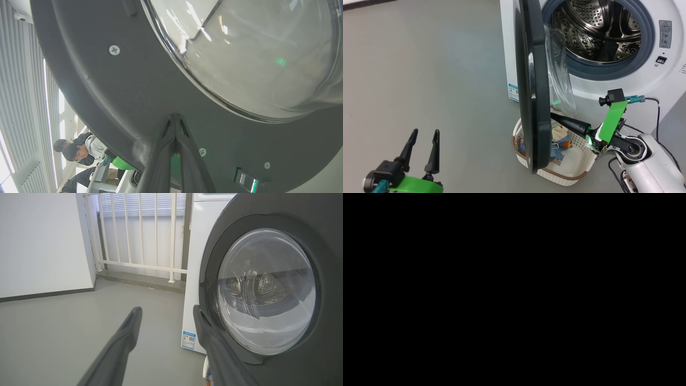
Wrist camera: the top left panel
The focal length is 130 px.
**Question:** The point at (96, 123) is how far from the camera? Give it in centimetres. Reply in plain English.
**Answer:** Approximately 9.0 cm.

**Question:** Is the point at (94, 123) located more distant from the camera compared to the point at (96, 151)?
**Answer:** Nope.

**Question:** How far is the point at (96, 123) to the point at (96, 151)? Give it in centimetres. Reply in plain English.
**Answer:** Somewhere around 144.3 cm.

